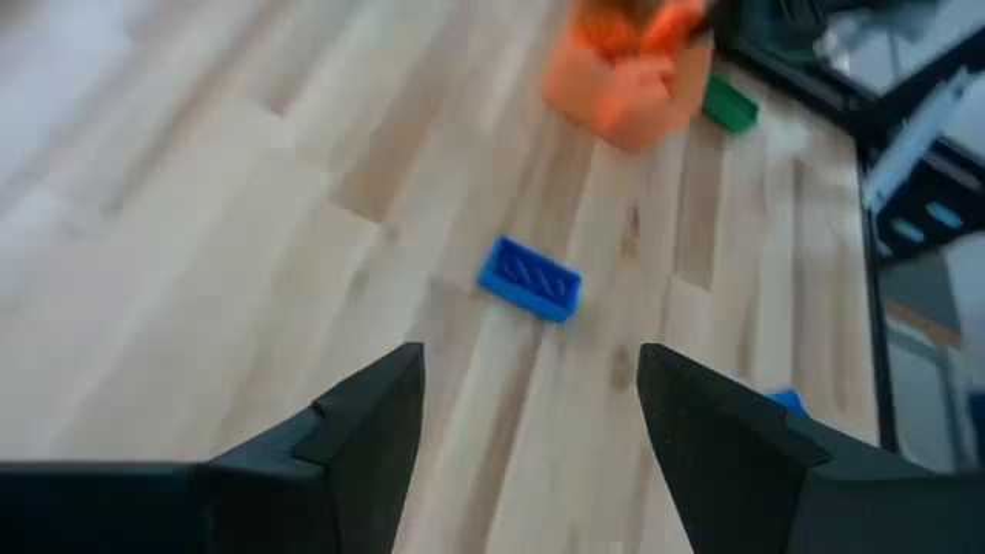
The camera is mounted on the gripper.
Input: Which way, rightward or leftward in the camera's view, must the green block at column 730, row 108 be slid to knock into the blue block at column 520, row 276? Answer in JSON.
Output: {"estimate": "leftward"}
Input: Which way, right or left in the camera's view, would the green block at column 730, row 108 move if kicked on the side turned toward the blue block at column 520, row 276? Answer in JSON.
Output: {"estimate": "right"}
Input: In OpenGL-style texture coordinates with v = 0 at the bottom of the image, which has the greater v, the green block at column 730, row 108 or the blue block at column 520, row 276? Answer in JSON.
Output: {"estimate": "the green block"}
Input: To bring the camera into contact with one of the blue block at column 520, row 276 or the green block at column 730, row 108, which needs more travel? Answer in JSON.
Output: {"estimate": "the green block"}
